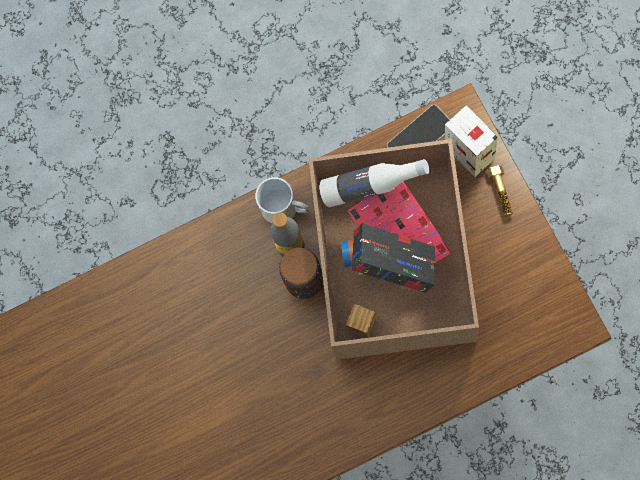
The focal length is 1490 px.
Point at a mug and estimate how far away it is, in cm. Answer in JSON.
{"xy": [277, 199], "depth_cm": 326.1}
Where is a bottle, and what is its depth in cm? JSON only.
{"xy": [285, 233], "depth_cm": 306.5}
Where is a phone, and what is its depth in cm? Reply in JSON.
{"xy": [422, 128], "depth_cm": 326.9}
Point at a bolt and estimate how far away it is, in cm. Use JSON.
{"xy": [500, 188], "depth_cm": 320.6}
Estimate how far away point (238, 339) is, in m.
3.198
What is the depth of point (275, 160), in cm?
399.0
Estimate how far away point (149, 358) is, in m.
3.203
